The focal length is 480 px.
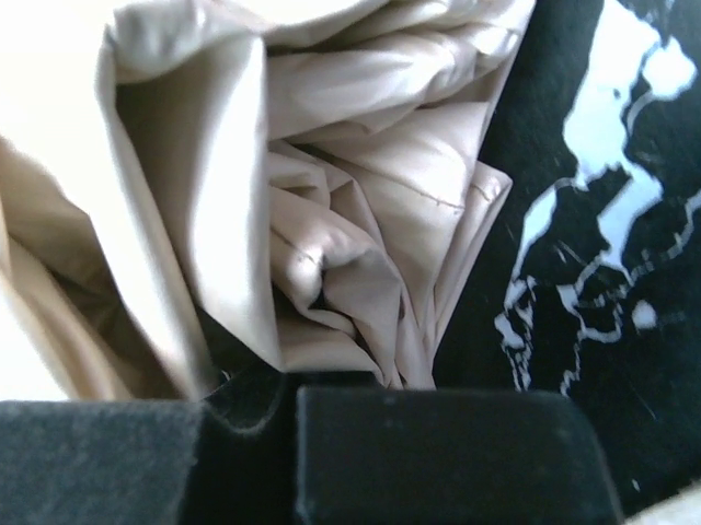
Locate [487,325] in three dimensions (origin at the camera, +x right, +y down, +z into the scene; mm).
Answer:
(33, 15, 115)

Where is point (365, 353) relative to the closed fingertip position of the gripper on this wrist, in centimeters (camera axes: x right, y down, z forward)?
(1.6, 0.0, -5.2)

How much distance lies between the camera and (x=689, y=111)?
0.08 meters

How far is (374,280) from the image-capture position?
9.6 cm

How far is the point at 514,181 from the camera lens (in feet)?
0.34

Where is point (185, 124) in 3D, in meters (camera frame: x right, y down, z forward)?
(-0.026, -0.022, 0.074)

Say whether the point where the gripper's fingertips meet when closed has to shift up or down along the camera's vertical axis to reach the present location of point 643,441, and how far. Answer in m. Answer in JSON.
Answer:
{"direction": "down", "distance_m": 0.017}

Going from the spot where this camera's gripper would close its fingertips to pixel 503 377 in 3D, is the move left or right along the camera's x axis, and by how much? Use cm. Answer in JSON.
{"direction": "right", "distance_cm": 5.0}

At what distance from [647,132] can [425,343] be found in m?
0.06

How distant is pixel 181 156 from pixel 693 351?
96 millimetres

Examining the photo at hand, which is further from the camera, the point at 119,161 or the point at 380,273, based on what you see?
the point at 380,273

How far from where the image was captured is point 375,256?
0.09 metres

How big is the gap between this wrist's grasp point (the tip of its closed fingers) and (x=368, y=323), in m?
0.06

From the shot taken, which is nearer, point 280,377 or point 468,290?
point 280,377

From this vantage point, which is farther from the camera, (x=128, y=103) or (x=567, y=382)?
(x=567, y=382)

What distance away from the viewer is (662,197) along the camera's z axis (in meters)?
0.09

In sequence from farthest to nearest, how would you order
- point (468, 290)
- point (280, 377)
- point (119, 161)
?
point (468, 290)
point (280, 377)
point (119, 161)

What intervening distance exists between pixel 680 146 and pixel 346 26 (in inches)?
2.39

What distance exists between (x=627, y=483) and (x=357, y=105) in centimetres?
9.5

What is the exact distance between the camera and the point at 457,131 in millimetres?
98

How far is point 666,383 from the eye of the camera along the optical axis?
9.1cm

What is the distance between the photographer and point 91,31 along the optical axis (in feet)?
0.21

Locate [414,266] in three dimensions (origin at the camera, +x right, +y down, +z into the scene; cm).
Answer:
(1.4, 0.1, 10.4)

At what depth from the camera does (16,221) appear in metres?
0.07

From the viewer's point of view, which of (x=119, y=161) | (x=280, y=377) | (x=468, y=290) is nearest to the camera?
(x=119, y=161)

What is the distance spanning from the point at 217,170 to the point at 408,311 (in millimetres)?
51

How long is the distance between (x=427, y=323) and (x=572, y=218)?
1.51 inches
